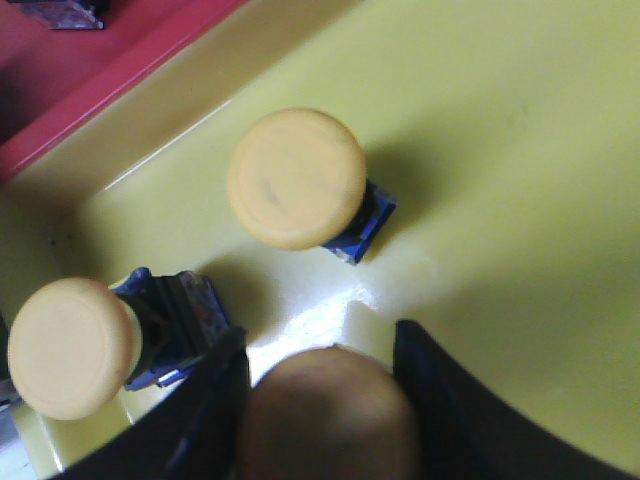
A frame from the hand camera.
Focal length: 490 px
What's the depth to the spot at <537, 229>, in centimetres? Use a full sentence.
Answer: The spot at <537, 229> appears at a camera distance of 18.4 cm.
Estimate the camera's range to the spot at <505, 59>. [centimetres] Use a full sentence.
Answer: From where the picture was taken, the spot at <505, 59> is about 19.5 cm away.
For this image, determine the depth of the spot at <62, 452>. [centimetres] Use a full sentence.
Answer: Measured from the camera, the spot at <62, 452> is 19.0 cm away.
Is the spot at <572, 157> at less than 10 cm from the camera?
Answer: No
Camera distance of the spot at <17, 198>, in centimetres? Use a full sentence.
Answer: From the viewpoint of this photo, the spot at <17, 198> is 21.3 cm away.
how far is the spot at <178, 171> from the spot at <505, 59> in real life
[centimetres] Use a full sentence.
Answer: The spot at <505, 59> and the spot at <178, 171> are 14.5 cm apart.
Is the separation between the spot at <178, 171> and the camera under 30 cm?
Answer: Yes
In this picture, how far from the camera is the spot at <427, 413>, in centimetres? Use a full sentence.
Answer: Seen from the camera, the spot at <427, 413> lies at a depth of 8.7 cm.
